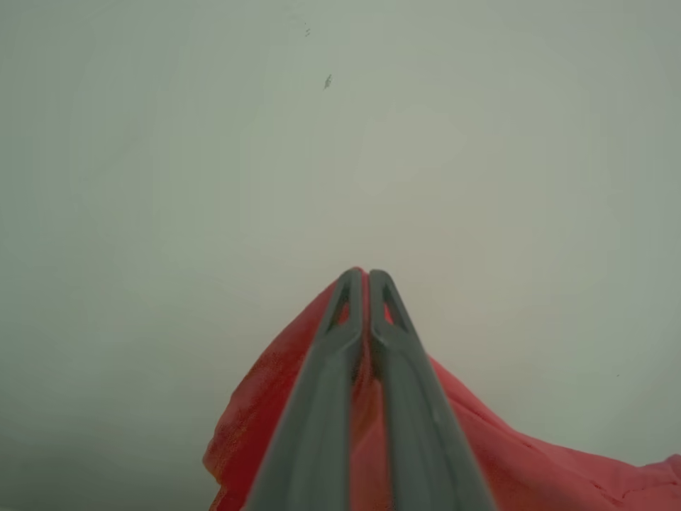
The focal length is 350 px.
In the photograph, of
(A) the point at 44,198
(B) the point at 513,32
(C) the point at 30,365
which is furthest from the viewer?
(B) the point at 513,32

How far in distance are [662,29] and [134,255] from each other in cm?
51.0

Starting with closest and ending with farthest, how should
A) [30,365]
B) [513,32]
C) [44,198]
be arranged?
[44,198]
[30,365]
[513,32]

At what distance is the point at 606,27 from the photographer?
0.938 ft

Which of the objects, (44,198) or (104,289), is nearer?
(44,198)

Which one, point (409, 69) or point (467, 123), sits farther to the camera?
point (467, 123)

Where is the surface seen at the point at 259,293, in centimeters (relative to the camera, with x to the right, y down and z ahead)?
(-6.5, 3.1, 27.8)

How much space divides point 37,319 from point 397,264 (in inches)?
10.97

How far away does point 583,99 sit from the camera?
1.029 feet

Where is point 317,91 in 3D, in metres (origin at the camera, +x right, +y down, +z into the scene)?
(-0.016, -0.115, 0.246)

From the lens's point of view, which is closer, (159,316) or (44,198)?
(44,198)

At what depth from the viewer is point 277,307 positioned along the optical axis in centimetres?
28.6

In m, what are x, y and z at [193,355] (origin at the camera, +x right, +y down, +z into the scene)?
(-0.119, 0.082, 0.277)

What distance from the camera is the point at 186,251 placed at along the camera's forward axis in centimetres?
25.3

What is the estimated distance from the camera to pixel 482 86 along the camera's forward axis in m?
0.277

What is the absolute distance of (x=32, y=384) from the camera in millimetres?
247

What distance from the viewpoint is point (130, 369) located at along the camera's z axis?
0.871 feet

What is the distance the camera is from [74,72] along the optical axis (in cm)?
20.4

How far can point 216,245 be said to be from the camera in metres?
0.258

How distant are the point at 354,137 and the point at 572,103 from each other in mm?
220

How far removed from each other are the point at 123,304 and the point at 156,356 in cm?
5.0

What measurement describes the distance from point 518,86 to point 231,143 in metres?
0.239

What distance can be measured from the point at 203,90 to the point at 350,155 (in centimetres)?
10.9
